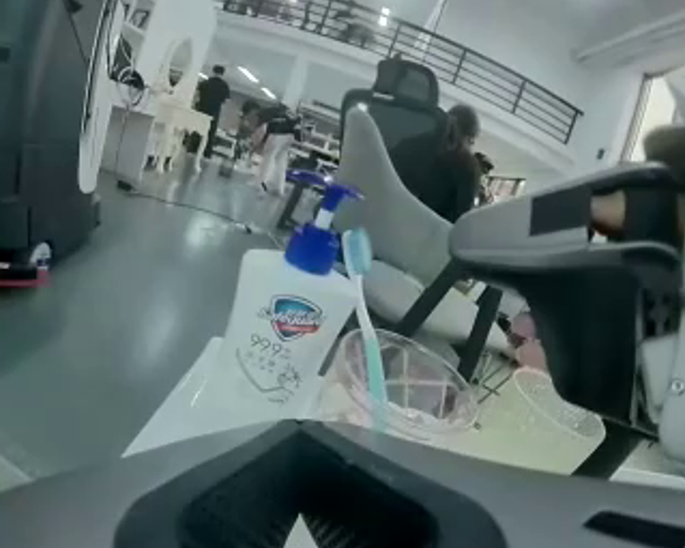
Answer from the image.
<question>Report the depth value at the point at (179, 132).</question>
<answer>approx. 122.6 in</answer>
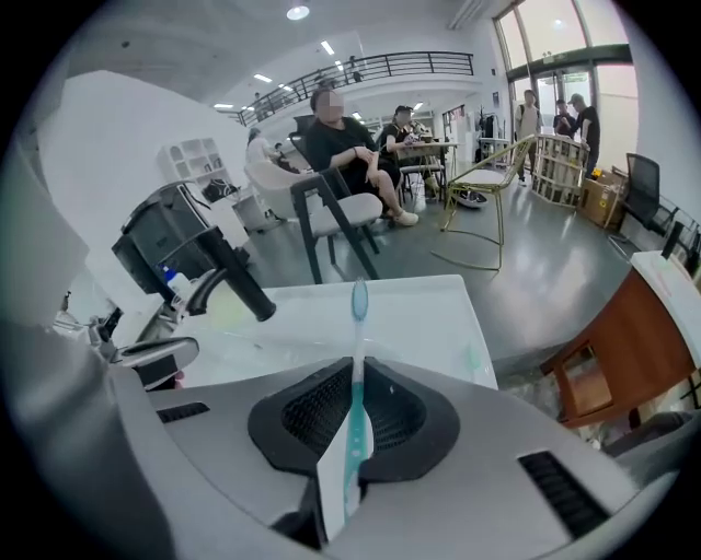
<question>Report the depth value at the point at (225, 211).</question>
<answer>approx. 72.8 in</answer>
